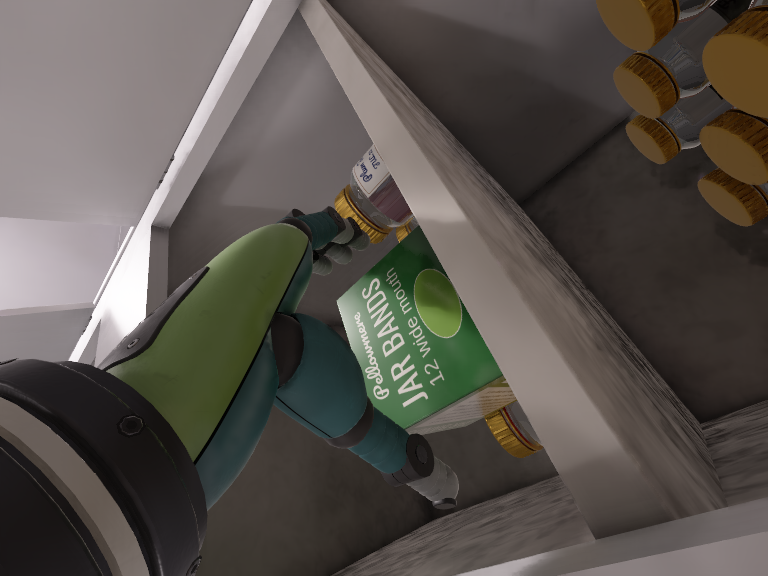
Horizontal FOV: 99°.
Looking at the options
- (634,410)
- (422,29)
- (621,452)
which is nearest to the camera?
(621,452)

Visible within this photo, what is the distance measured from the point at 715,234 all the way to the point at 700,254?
0.032m

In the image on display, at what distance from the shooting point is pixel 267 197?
0.463 meters

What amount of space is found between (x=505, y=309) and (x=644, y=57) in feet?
1.214

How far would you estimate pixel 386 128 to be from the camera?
164 millimetres

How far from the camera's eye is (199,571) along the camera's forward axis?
0.370 metres

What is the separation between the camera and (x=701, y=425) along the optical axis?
16.54 inches

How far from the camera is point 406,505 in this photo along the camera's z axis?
62.4 centimetres

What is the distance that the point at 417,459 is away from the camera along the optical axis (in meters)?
0.133

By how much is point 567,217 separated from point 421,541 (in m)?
0.566

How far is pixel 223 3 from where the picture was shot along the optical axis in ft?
0.838

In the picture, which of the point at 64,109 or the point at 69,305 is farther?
the point at 69,305

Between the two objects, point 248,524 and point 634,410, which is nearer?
point 634,410

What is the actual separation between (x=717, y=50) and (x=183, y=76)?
0.393 meters

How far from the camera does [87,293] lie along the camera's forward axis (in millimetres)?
1329

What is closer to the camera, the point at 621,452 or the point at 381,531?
the point at 621,452

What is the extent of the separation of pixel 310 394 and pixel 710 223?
627 millimetres

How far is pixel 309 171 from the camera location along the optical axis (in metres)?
0.452

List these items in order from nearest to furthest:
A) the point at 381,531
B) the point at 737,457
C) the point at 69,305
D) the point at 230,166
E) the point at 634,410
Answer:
the point at 634,410 → the point at 737,457 → the point at 230,166 → the point at 69,305 → the point at 381,531

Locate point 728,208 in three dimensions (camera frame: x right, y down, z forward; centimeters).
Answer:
(36.5, -8.4, 35.0)

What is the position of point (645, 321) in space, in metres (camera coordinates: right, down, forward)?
(0.394, 0.050, 0.498)

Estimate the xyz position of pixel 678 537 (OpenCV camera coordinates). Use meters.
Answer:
(0.055, 0.046, 0.061)

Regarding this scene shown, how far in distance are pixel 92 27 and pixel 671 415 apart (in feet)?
1.530
